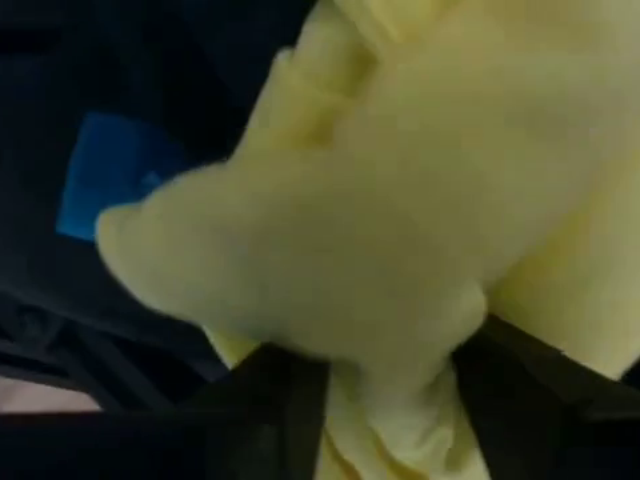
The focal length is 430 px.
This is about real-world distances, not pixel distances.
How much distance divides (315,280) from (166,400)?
5.41 inches

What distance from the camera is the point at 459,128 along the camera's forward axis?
7.2 cm

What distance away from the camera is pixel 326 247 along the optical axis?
0.239 feet

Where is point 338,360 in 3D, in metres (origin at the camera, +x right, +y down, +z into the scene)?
(0.003, 0.022, 0.080)

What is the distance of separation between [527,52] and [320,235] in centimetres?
4.6

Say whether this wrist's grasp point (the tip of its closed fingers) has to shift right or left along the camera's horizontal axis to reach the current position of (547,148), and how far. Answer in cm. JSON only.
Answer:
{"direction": "right", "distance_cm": 2.1}

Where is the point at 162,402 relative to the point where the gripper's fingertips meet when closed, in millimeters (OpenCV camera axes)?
(-85, 47, 75)

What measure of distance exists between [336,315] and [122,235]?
42mm

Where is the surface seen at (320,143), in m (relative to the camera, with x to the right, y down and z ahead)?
(0.000, -0.017, 0.079)

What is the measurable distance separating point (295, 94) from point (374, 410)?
0.063 metres

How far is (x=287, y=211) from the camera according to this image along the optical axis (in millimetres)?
72

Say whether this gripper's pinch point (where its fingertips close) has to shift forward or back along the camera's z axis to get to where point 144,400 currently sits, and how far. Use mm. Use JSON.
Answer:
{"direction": "forward", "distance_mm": 76}

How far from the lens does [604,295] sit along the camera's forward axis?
9.0cm

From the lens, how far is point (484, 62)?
0.070m

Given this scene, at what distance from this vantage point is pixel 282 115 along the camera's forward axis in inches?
3.22

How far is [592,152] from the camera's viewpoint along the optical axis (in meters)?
0.076

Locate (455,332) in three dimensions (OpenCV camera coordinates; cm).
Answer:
(2.5, 1.7, 7.7)

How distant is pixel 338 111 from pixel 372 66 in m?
0.010

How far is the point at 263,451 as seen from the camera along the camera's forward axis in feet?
0.169

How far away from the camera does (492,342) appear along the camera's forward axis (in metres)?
0.077

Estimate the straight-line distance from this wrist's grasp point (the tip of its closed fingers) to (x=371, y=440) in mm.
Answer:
30

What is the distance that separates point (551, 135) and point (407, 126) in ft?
0.087
